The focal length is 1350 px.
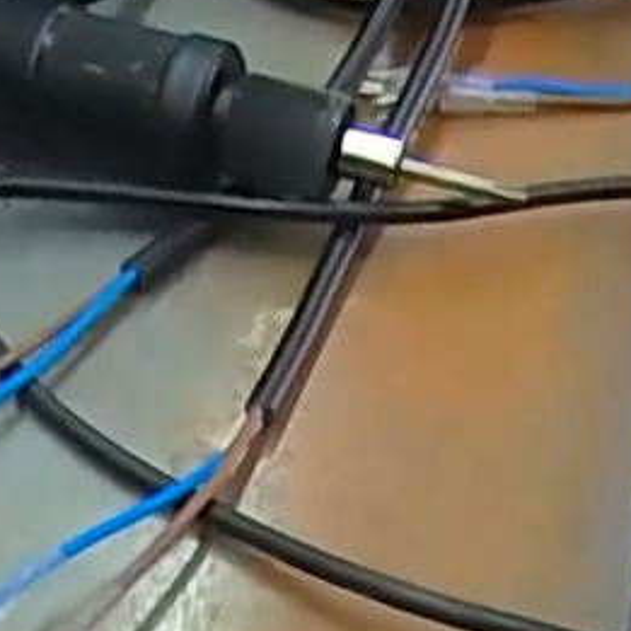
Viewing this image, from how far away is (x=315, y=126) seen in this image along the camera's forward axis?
0.342 meters

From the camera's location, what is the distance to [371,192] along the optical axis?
34.8 centimetres

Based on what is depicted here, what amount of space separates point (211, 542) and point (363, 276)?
0.096 metres

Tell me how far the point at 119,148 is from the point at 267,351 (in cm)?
7.0

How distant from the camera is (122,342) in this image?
0.333 meters

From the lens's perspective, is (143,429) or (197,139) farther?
(197,139)

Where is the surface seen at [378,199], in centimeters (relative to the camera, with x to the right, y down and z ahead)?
(1.5, -2.9, 34.8)

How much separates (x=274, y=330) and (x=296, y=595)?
0.253 ft

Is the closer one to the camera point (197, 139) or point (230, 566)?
point (230, 566)

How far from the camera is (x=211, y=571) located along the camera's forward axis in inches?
11.43

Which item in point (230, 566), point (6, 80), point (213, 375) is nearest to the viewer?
point (230, 566)

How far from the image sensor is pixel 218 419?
317 millimetres

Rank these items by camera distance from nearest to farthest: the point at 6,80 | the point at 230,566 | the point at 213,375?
the point at 230,566
the point at 213,375
the point at 6,80

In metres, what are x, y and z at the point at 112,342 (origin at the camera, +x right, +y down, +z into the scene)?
(-0.050, 0.006, 0.332)

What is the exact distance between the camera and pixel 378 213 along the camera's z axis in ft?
1.146

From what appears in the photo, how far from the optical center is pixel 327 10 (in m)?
0.427

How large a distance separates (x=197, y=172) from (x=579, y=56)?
0.142m

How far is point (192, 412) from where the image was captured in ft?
1.043

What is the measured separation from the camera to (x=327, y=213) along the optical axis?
348 millimetres

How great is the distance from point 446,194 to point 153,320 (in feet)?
0.260

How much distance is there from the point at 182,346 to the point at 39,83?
0.082 m

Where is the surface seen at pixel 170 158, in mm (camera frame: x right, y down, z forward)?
(-38, -41, 358)

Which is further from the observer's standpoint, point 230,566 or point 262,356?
point 262,356
